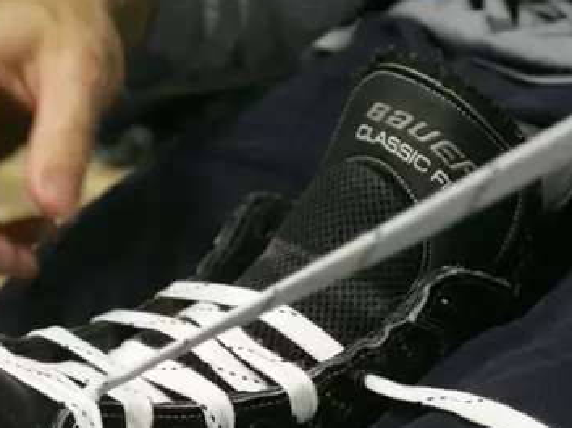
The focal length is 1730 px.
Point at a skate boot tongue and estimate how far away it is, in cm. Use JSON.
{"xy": [393, 176], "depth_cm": 84.2}
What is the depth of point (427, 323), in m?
0.805
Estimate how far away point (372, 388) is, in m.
0.778
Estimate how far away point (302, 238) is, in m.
0.844
